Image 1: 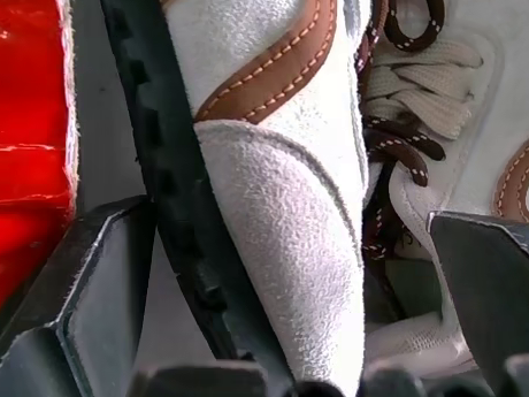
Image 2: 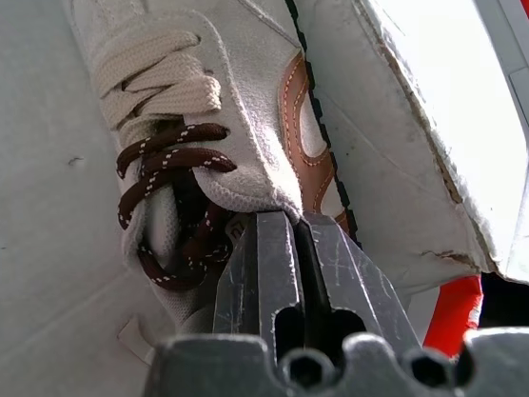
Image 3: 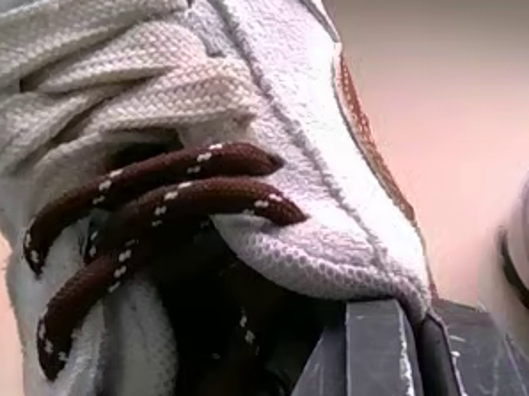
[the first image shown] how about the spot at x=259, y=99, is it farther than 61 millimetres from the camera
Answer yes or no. Yes
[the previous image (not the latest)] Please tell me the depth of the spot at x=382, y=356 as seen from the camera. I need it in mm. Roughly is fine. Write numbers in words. Fifty-one millimetres
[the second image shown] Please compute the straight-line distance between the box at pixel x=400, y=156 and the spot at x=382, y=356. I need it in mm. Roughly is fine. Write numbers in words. Seventy-eight millimetres
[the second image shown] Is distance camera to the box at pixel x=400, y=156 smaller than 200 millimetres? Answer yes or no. Yes
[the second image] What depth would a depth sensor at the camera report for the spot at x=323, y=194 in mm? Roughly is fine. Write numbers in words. One hundred twenty-one millimetres
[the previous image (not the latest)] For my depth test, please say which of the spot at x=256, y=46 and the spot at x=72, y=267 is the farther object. The spot at x=72, y=267
